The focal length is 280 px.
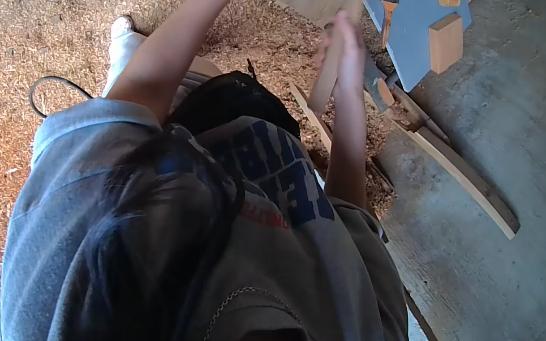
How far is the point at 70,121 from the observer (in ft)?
0.569

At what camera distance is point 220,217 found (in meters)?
0.165

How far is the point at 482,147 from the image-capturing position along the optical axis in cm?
75.7

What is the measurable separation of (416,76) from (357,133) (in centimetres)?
51.6

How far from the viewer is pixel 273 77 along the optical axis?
1048mm

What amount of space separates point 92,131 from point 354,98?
31.3 cm

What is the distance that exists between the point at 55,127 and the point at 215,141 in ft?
0.570

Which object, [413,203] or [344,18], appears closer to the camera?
[344,18]

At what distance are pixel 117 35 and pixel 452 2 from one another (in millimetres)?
1200

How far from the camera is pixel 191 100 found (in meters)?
0.320

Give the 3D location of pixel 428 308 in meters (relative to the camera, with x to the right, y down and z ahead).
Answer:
(0.514, 0.439, 0.694)

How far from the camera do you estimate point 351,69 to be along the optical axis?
13.27 inches

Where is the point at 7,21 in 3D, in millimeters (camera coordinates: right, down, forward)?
(-1064, -617, 584)

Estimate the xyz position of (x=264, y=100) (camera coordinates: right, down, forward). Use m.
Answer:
(-0.009, -0.087, 0.336)

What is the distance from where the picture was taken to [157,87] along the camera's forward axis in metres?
0.243

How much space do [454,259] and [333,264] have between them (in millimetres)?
762

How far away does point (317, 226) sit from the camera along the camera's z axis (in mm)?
233

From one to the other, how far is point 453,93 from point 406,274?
0.709 meters

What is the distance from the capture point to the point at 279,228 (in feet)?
0.738
